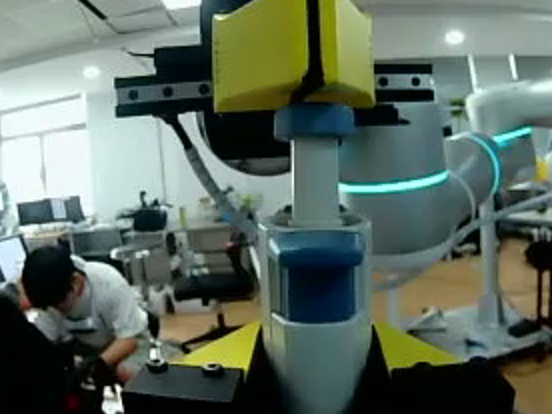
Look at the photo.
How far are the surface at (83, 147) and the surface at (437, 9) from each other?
About 459.2 cm

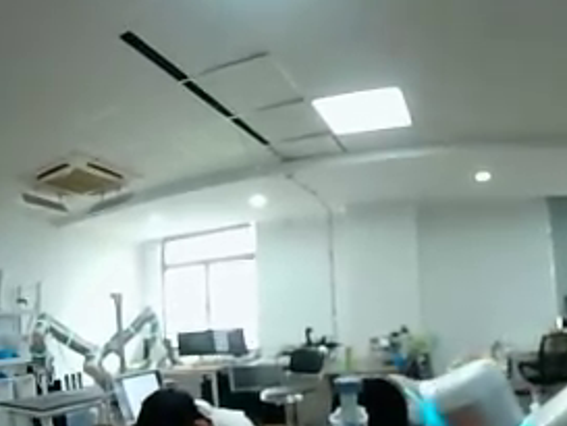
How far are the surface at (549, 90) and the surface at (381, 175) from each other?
About 189.9 cm

